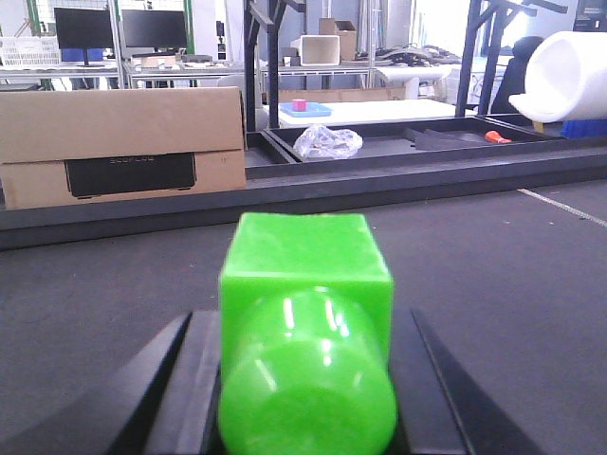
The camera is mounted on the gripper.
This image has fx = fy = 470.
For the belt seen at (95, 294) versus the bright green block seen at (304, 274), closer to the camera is the bright green block.
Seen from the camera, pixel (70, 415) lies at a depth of 7.9 cm.
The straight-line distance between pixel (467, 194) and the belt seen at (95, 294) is 88.6 cm.
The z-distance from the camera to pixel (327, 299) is 9.0 cm.
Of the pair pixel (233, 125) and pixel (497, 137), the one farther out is pixel (497, 137).
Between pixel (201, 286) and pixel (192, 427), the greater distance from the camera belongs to pixel (201, 286).
